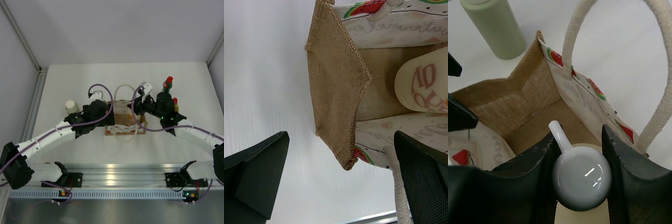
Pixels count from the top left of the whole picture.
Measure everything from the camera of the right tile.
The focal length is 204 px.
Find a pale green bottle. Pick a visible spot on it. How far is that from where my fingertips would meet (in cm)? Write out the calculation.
Where the fingertips would meet: at (582, 128), depth ≈ 14.9 cm
Pale green bottle: at (494, 19), depth ≈ 32.9 cm
Forward = object depth - fingertip depth = 32.9 - 14.9 = 18.0 cm
Right of the fingertips ≈ -14.7 cm
Down from the fingertips ≈ -15.5 cm
Total distance = sqrt(forward^2 + right^2 + down^2) = sqrt(18.0^2 + (-14.7)^2 + (-15.5)^2) = 27.9 cm
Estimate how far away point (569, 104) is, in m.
0.333
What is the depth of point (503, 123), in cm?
26.9
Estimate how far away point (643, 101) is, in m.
0.357
